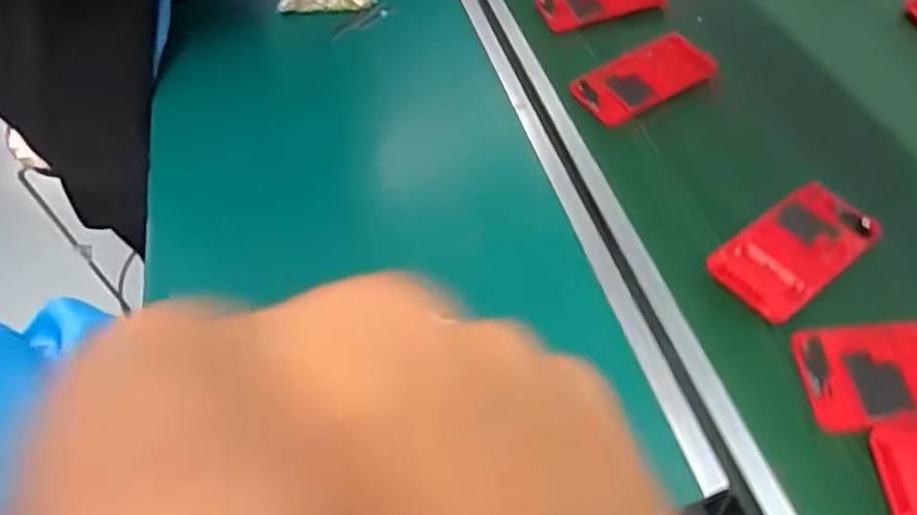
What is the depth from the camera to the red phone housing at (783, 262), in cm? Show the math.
Opposite edges: (737, 298), (846, 202)
Actual size parallel to the image plane ≈ 9.9 cm
Size in pixels = √((846 − 737)² + (298 − 202)²) = 145 px
Focal length ≈ 670 px
Depth = focal length × actual size ÷ size in pixels = 670 × 9.9 ÷ 145 = 45.7 cm
